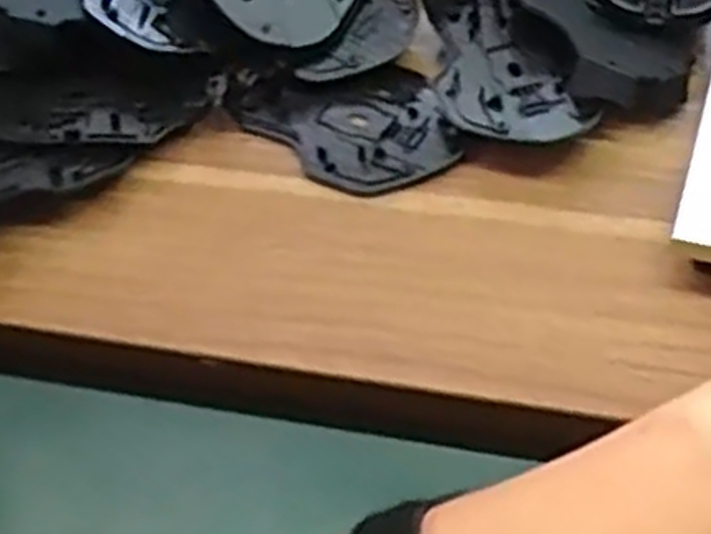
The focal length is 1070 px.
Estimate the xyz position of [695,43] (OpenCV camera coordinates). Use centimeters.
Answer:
(15.8, -10.4, 47.8)

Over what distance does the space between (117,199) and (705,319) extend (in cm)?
24.7

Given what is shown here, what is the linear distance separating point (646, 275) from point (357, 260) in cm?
11.5

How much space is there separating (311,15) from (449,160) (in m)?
0.103

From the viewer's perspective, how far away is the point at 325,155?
46.8 cm

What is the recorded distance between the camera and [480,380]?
40.1 centimetres

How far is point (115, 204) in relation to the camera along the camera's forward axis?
46.3 cm

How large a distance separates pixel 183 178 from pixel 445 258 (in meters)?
0.119

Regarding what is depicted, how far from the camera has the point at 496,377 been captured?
401 millimetres

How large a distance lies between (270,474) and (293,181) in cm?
12.2

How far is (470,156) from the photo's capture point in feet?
1.521

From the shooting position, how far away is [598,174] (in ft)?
1.481

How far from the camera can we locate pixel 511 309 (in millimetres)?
415

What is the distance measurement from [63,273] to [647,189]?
24.3cm

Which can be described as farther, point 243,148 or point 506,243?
point 243,148

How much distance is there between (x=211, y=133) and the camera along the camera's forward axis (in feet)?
1.600

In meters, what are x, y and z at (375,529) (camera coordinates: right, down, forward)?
(0.006, 0.070, 0.295)

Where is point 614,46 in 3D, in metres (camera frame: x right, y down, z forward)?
(0.114, -0.096, 0.454)

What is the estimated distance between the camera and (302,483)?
419 mm
